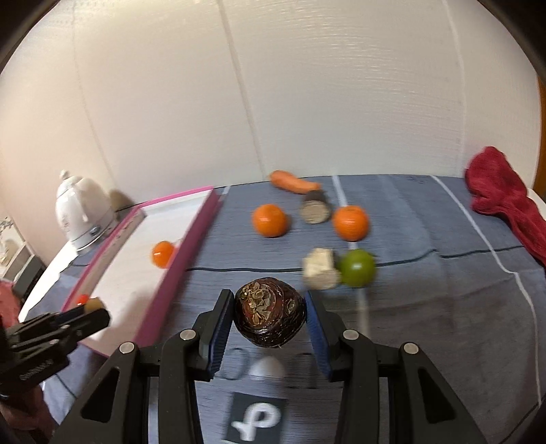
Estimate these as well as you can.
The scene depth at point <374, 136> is 284 mm.
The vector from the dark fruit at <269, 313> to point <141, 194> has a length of 490 mm.
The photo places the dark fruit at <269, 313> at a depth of 104 mm.
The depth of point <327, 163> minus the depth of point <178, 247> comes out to 109 mm.
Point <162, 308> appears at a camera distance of 183 mm.
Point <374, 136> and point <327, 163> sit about 99 mm from each other.
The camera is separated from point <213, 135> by 334 mm.
